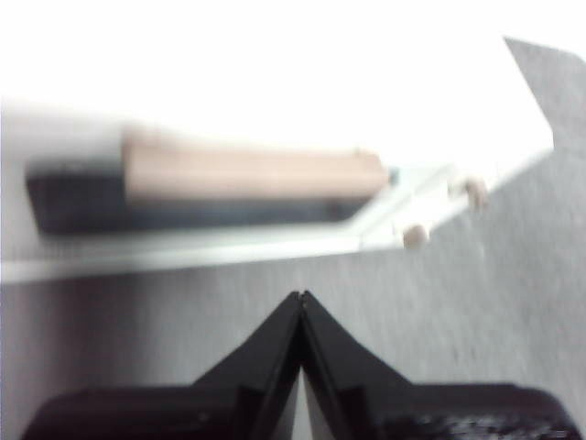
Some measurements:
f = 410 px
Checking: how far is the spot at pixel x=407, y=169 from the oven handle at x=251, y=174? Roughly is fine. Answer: 5 inches
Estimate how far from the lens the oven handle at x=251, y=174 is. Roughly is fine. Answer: 8 inches
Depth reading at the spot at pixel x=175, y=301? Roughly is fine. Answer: 14 inches
